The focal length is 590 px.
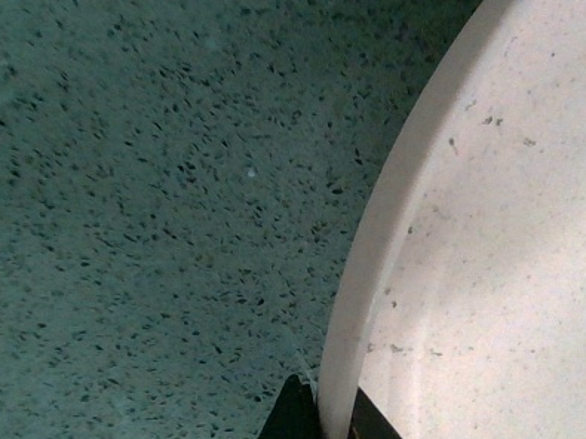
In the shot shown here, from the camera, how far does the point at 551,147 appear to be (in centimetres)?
11.2

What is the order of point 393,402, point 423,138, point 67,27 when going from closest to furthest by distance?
point 423,138 < point 393,402 < point 67,27

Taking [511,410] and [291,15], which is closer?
[511,410]

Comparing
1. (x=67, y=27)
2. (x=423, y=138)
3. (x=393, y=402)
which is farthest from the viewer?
(x=67, y=27)

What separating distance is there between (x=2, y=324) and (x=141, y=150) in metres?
0.070

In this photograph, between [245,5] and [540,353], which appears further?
[245,5]

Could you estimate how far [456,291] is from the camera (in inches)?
4.39

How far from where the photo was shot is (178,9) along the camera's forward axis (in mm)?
174

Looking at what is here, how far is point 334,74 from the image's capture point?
0.588ft

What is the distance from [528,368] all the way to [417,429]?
0.028 meters

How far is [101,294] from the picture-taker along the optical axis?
0.180 metres

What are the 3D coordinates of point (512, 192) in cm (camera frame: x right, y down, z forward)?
(4.0, -0.5, 11.1)

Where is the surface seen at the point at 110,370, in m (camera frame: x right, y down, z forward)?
(-0.058, 0.048, 0.183)

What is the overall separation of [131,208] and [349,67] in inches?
3.04

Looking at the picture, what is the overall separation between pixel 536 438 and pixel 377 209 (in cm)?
8.4

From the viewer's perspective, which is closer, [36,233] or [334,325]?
[334,325]

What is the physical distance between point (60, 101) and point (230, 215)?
0.197ft

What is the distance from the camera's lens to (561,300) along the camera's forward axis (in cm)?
12.3

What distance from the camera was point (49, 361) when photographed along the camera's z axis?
0.595 feet

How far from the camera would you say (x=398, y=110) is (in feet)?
0.596

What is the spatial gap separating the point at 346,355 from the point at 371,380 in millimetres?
33

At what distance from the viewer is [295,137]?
0.180m

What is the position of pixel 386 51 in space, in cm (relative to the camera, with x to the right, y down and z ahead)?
(2.7, -4.9, 18.0)
